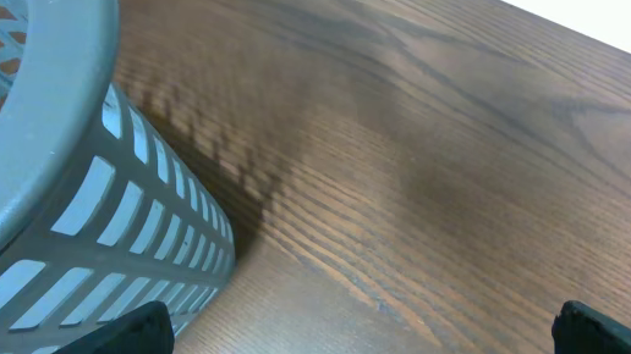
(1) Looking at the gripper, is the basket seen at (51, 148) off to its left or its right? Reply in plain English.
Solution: The basket seen at (51, 148) is positioned to the gripper's left.
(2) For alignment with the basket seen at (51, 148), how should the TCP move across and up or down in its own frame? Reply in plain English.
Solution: The in-plane displacement from the gripper axis to the basket seen at (51, 148) amounts to 7.8 cm to the left and 3.6 cm up.
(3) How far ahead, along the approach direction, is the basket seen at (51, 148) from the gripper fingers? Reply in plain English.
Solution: Along the tool axis, the basket seen at (51, 148) sits beyond the tool tip by 2.3 cm.
